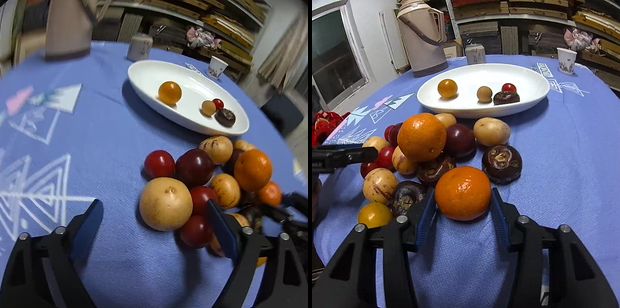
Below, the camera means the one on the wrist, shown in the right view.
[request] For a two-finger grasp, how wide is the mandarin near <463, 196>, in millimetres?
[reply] 44
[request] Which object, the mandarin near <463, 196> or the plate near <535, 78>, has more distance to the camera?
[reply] plate
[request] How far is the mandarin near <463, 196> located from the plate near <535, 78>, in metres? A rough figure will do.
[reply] 0.29
